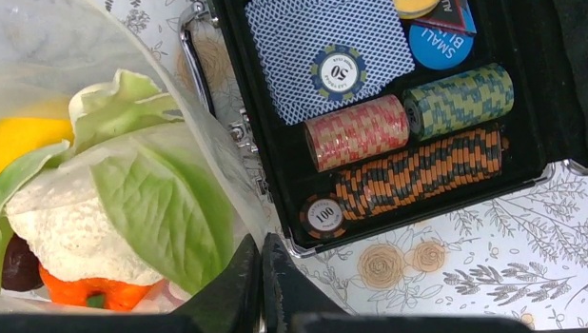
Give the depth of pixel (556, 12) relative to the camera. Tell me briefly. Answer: Roughly 31.1cm from the viewpoint.
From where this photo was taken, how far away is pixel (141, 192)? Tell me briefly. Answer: 14.6cm, roughly.
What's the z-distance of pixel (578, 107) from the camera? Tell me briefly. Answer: About 31.4cm.
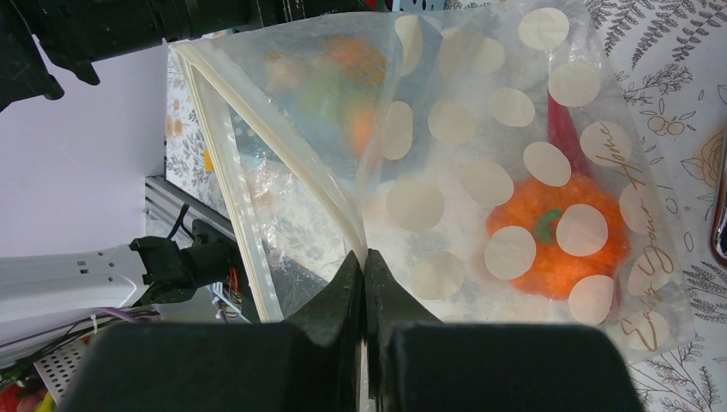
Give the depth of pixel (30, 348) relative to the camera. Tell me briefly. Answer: Roughly 65.9cm from the viewpoint.
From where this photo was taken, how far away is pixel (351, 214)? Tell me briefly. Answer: 12.3cm, roughly.
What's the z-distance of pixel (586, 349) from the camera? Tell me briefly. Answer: About 3.3cm.
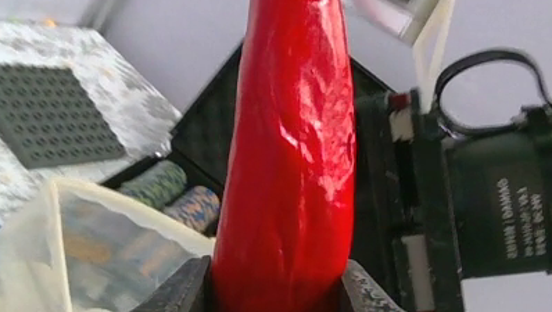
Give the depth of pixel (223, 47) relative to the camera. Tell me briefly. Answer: Roughly 84.4cm from the viewpoint.
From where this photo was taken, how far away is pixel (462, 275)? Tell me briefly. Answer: 22.2cm, roughly.
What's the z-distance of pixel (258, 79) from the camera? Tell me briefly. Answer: About 12.0cm.
